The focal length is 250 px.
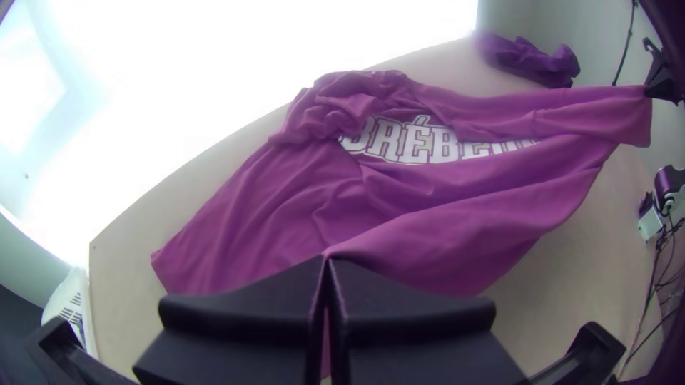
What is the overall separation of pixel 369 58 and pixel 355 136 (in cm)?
28.9

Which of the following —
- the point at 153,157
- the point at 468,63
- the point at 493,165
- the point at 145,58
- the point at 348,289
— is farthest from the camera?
the point at 153,157

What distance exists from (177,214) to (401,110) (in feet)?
1.230

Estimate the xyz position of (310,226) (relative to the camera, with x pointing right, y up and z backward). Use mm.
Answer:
(-16, -32, -270)

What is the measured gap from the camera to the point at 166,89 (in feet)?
1.413

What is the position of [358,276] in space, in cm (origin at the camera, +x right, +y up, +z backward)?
(1.0, -2.4, -7.2)

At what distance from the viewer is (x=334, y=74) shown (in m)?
0.364

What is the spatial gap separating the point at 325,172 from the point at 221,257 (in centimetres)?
16.4

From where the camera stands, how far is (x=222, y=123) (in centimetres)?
57.5

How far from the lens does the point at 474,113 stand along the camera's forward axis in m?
0.316

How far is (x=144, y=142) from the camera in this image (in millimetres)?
477

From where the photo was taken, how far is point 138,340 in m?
0.224

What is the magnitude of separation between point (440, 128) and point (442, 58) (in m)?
0.272

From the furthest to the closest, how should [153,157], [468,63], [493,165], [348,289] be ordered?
[153,157], [468,63], [493,165], [348,289]

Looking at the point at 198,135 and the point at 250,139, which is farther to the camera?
the point at 198,135

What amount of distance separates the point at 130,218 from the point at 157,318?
0.209 metres

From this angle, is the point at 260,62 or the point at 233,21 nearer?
the point at 233,21

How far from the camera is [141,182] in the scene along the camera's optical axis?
53.5 cm

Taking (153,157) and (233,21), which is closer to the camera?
(233,21)

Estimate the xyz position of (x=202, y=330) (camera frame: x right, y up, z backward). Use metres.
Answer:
(-0.024, -0.026, -0.039)

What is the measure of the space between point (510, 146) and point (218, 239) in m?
0.402

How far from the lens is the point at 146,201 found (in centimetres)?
36.0

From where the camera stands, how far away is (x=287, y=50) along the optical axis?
52.9cm
